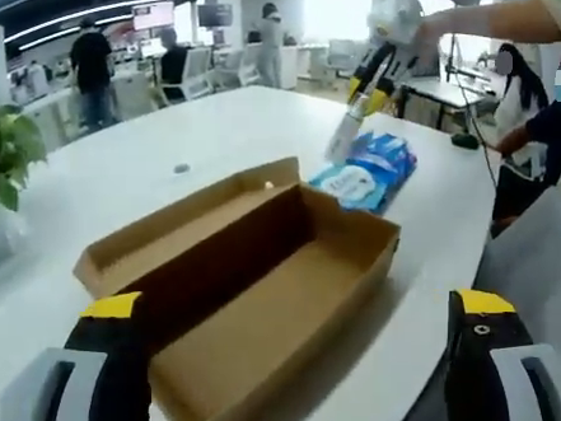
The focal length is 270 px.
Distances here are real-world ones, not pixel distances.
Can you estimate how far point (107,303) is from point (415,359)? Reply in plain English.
Straight line: 0.291 m.

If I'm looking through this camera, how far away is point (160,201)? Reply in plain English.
Approximately 0.491 m.

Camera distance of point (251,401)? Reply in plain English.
Its depth is about 0.164 m.

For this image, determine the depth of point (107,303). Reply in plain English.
Depth: 0.092 m.

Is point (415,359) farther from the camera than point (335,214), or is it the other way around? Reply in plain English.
point (335,214)

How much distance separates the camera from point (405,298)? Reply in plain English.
It's 0.305 m away.

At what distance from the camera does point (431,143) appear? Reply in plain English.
I'd say 0.674 m.

